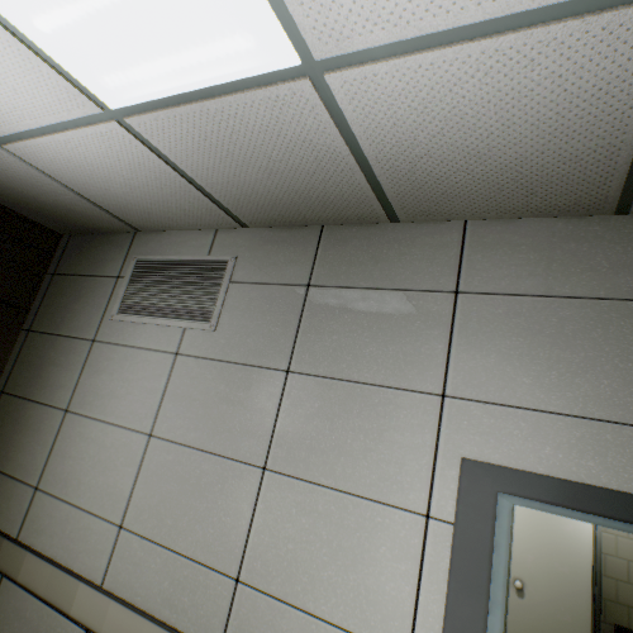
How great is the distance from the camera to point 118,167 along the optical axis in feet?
7.35

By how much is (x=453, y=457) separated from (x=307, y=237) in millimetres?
1428

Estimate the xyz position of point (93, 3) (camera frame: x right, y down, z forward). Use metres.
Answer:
(-0.69, -0.97, 1.27)

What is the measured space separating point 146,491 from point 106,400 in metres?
0.70

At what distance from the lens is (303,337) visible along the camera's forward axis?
7.16 feet

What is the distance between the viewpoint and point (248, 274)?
8.23 ft

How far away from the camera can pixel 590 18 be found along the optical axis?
95 cm

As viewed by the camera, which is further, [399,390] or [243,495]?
[243,495]

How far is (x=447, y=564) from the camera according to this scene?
1.56 meters

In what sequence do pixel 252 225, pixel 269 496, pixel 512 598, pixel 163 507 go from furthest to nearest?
pixel 512 598 → pixel 252 225 → pixel 163 507 → pixel 269 496

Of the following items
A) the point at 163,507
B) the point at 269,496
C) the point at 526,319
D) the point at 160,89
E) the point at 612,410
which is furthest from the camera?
the point at 163,507

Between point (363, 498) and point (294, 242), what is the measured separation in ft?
4.71

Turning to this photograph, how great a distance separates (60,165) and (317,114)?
1.69 m

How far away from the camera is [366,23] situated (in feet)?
3.64

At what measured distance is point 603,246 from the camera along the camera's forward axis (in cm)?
164

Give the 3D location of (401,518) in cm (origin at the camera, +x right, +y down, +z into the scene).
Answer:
(36, 83, 168)

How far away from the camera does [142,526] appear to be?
2.26 metres

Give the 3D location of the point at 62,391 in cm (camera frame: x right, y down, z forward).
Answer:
(-174, 51, 293)

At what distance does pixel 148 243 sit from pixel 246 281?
1.03 meters

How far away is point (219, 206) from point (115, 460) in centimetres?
162

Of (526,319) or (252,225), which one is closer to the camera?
(526,319)

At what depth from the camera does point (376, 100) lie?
1.37 m
